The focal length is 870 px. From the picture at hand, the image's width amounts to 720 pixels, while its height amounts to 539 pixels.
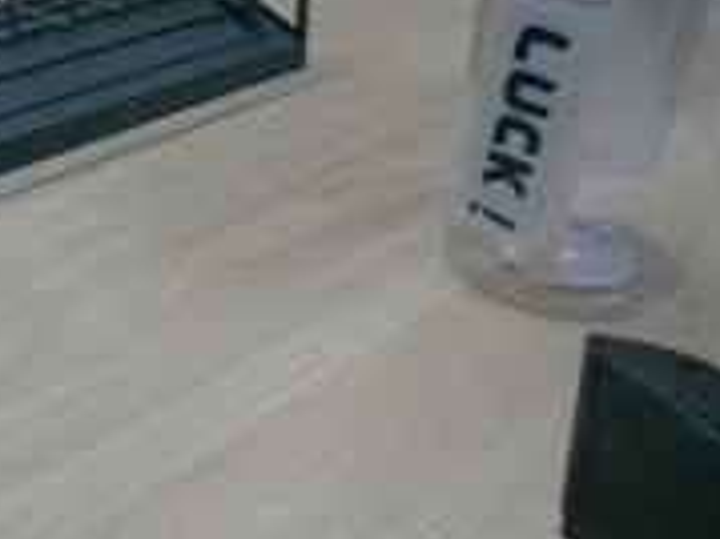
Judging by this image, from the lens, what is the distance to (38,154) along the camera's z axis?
326 mm

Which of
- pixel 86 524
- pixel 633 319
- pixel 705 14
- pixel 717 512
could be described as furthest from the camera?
pixel 633 319

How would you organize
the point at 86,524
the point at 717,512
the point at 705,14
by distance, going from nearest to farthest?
the point at 717,512, the point at 86,524, the point at 705,14

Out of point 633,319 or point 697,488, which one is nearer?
point 697,488

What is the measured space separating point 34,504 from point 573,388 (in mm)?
137

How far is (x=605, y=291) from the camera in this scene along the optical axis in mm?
255

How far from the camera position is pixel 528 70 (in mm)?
219

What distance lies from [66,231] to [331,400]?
0.120 meters

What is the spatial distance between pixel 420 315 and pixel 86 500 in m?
0.113

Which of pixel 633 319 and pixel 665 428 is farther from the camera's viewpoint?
pixel 633 319

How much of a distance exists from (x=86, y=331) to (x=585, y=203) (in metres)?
0.135

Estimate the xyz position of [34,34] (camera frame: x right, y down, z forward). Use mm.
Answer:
(-144, -105, 372)

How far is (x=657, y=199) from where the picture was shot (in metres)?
0.240

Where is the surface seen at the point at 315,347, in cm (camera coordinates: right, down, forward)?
(-1.3, 2.1, 23.8)

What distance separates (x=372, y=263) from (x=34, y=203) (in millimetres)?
122

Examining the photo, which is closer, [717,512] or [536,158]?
[717,512]

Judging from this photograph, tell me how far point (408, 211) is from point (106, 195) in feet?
0.352

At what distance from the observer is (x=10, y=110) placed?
0.327m

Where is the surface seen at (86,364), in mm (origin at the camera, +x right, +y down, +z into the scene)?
(-72, 25, 222)

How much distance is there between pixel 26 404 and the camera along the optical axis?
0.206 m

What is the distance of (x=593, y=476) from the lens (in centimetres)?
9.8

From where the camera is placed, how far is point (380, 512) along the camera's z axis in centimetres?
19.1

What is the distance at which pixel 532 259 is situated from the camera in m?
0.249
